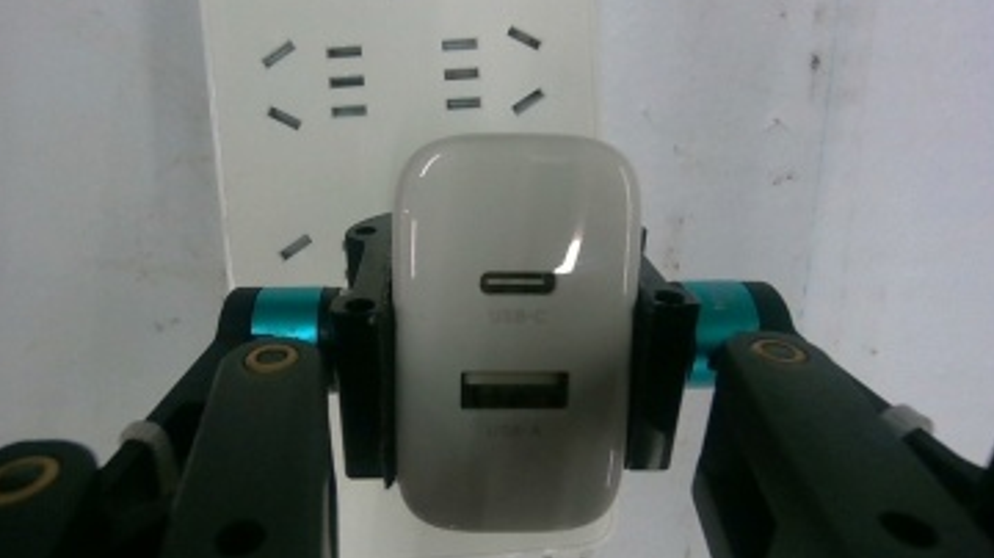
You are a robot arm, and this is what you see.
Side to side, the width of the white USB charger is about 0.033 meters.
Along the camera's viewing axis, the white USB charger is 0.086 meters out.
The real-world length of the white USB charger comes to approximately 0.058 meters.
Measured in 3D, the distance from the white power strip at (x=410, y=89) to the white USB charger at (x=514, y=338) is 0.071 meters.
The z-distance from the camera to the white power strip is 0.132 meters.
